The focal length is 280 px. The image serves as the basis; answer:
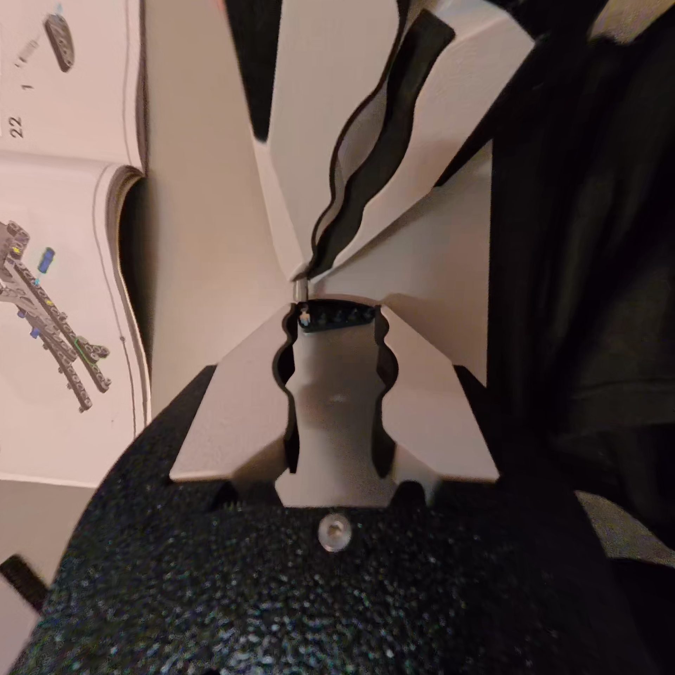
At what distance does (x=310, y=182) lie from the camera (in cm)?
8.4

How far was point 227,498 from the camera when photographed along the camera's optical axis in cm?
6.3

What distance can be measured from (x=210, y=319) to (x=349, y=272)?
0.08m

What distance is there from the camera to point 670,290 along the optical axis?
13.9 cm

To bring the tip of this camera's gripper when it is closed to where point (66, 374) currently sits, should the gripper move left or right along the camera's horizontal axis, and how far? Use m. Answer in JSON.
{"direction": "left", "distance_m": 0.158}

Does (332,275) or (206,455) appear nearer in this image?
(206,455)

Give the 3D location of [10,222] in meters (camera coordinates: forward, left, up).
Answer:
(0.133, 0.153, 0.054)

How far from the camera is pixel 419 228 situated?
0.15 meters

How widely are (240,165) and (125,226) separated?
0.07 meters

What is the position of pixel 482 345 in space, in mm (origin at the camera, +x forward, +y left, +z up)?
(160, -82, -4)

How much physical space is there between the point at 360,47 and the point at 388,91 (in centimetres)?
2.8

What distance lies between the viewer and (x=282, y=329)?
11.3cm

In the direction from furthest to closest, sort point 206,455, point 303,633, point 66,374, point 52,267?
1. point 66,374
2. point 52,267
3. point 206,455
4. point 303,633

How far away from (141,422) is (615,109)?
336mm

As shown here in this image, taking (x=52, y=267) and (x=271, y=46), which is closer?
(x=271, y=46)

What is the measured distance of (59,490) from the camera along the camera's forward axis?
17.9cm

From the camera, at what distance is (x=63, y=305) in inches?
5.84

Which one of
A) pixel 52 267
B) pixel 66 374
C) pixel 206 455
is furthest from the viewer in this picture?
pixel 66 374

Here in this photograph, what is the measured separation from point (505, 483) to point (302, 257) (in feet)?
0.30

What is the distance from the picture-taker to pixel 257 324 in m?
0.16

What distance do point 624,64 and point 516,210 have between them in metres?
0.12

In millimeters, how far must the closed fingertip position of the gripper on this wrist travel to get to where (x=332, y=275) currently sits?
21

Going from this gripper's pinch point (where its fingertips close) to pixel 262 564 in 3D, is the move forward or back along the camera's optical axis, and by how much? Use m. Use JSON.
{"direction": "back", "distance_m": 0.107}

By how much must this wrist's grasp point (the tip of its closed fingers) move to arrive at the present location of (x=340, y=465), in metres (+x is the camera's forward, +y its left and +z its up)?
(0.020, -0.002, -0.092)

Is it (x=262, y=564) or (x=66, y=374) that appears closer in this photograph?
(x=262, y=564)

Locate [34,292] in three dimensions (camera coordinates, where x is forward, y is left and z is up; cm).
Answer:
(14.7, 15.6, 2.3)

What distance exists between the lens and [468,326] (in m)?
0.16
